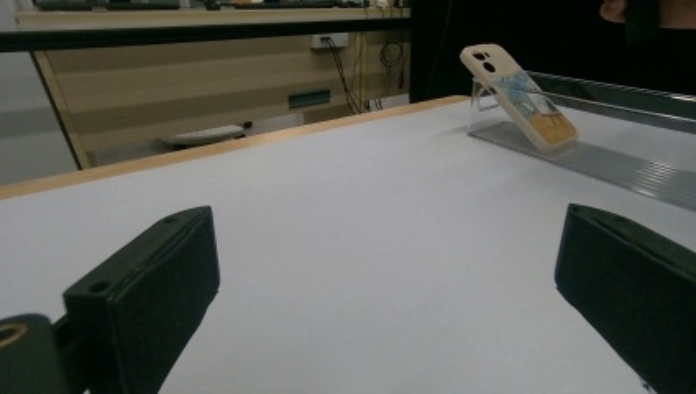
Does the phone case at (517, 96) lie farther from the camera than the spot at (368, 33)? Nope.
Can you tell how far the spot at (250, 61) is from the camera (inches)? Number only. 55
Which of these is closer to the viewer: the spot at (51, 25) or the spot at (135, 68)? spot at (51, 25)
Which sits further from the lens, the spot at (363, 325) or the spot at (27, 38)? spot at (27, 38)
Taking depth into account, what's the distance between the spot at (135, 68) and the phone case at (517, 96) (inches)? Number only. 49
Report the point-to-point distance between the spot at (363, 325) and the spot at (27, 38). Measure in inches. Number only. 41
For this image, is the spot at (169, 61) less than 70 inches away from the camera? Yep.
